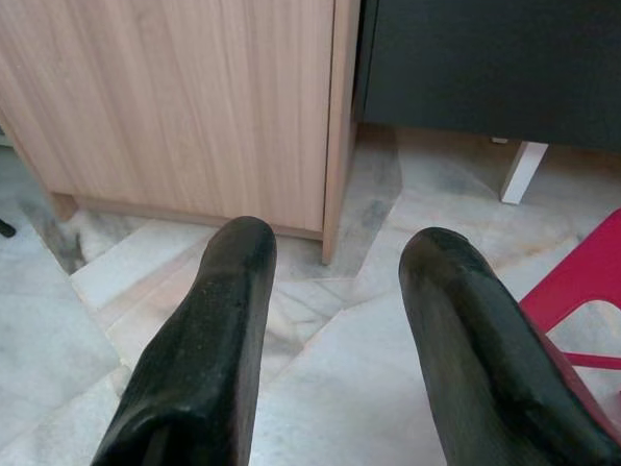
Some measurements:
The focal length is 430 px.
camera-to-point at (115, 3) distance (cm) = 52
distance camera to the point at (20, 219) (cm) = 88
the point at (240, 269) distance to camera (cm) = 8
the point at (506, 299)-the point at (220, 216) closer to camera = point at (506, 299)
camera-to-point at (308, 339) distance (cm) = 71
